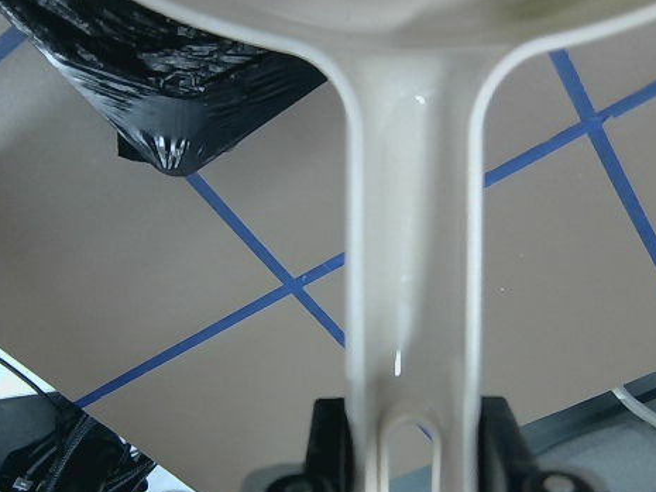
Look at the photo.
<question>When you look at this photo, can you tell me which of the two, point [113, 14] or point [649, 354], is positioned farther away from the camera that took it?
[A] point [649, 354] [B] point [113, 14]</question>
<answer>[A] point [649, 354]</answer>
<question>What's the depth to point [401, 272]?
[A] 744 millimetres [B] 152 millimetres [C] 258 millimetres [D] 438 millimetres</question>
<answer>[B] 152 millimetres</answer>
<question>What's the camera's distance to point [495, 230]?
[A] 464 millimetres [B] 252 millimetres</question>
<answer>[A] 464 millimetres</answer>
